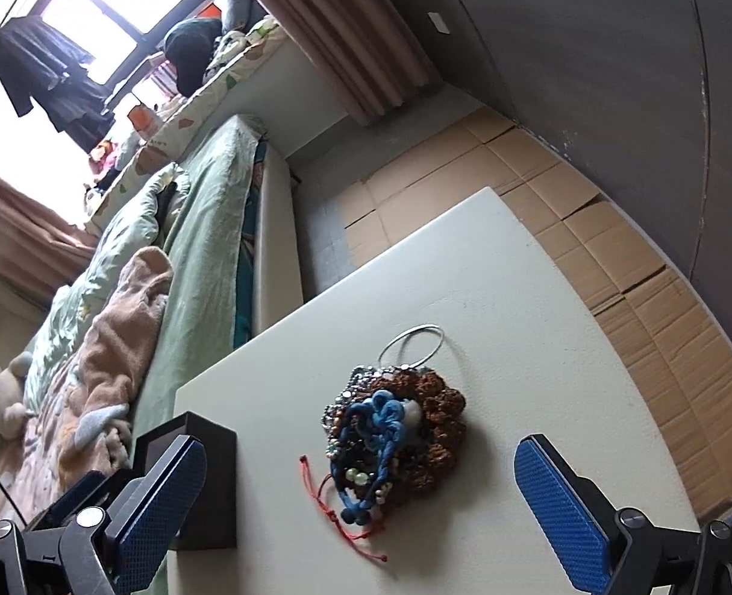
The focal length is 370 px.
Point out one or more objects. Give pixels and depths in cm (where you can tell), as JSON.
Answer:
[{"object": "pale table", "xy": [473, 292], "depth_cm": 26.0}, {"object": "black box", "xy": [208, 485]}, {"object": "thin silver hoop", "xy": [412, 346]}]

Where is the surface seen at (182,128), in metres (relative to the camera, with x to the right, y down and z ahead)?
(-0.838, -0.804, 1.447)

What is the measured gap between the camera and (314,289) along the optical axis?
114.3 centimetres

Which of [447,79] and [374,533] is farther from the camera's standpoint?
[447,79]

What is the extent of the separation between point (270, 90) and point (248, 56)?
199 mm

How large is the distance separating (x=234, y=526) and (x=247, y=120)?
1.541 metres

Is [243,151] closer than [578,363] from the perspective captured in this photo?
No

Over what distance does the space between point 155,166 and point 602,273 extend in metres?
1.829

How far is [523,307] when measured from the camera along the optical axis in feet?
0.753

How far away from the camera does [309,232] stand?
1351 millimetres

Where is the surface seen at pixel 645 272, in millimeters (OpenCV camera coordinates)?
(551, -65, 581)

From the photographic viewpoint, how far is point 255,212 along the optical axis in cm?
105.3

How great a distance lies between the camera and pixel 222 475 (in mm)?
280

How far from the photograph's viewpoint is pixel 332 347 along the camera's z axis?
31.4cm

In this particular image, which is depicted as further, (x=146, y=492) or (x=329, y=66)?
(x=329, y=66)

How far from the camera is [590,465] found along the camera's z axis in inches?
6.01

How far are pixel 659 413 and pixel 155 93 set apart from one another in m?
2.785

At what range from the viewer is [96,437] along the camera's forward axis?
1.327 ft
